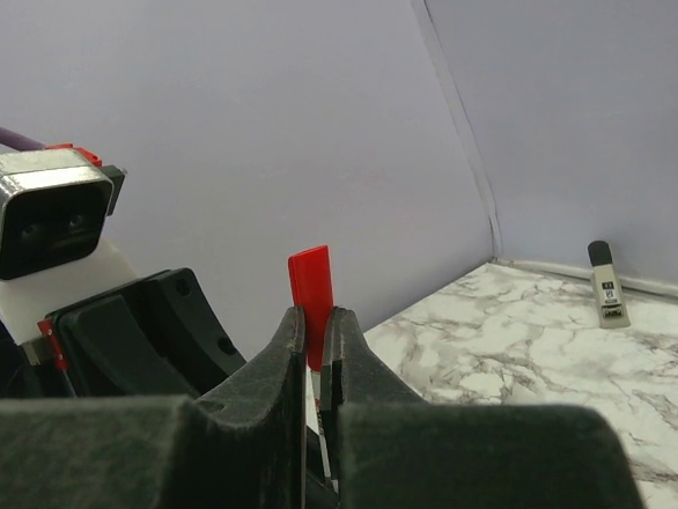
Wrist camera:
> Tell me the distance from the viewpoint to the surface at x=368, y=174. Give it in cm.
77.2cm
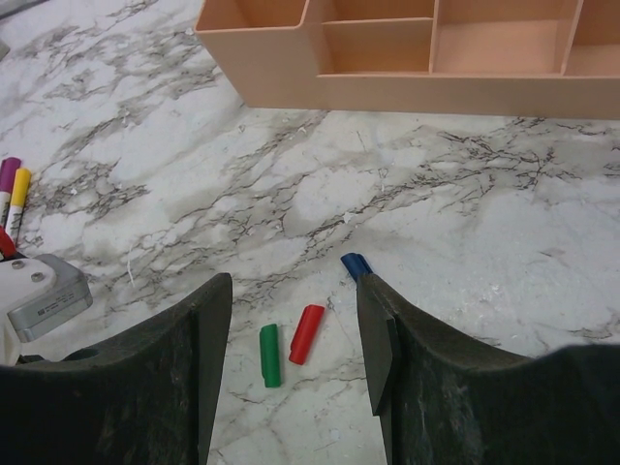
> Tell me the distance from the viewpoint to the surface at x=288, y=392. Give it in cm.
26.0cm
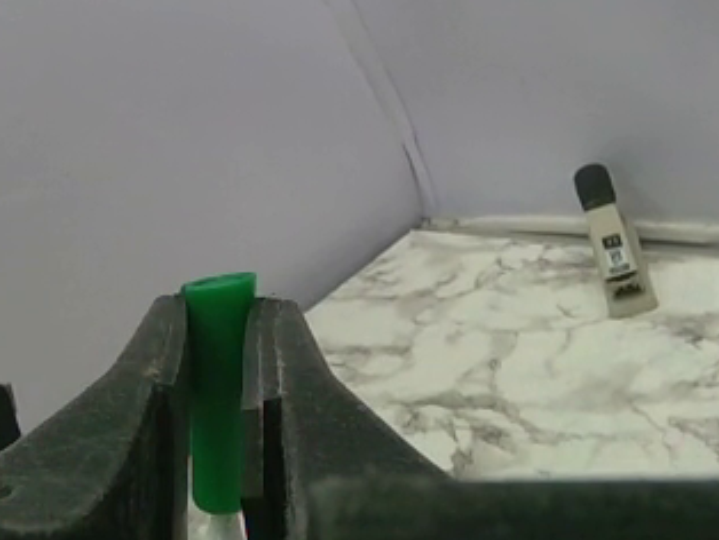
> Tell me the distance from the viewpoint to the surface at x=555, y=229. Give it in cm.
80.8cm
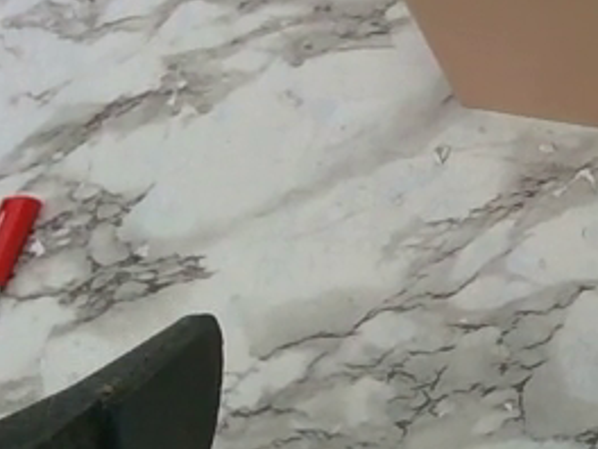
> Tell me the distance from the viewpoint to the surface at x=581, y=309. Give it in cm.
28.7cm
